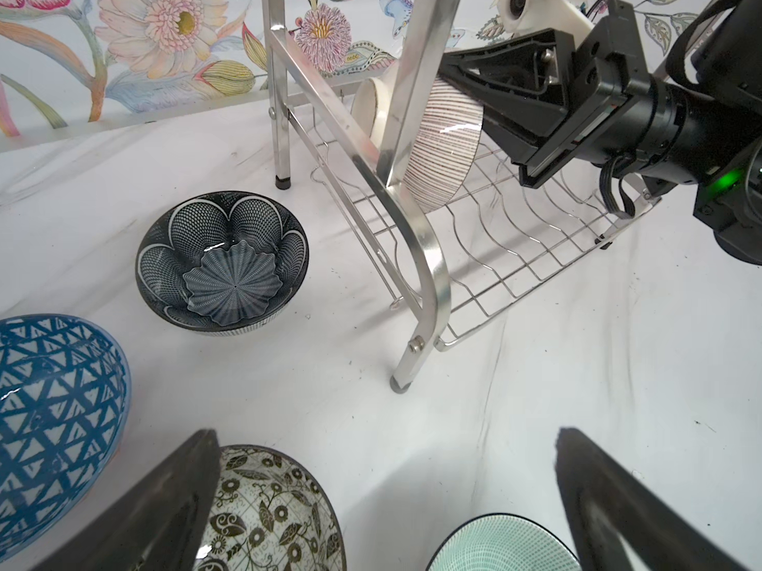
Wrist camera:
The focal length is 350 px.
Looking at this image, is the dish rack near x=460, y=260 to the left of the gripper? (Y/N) N
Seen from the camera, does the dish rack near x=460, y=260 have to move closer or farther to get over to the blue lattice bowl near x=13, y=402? closer
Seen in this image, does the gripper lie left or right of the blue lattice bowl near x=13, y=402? right
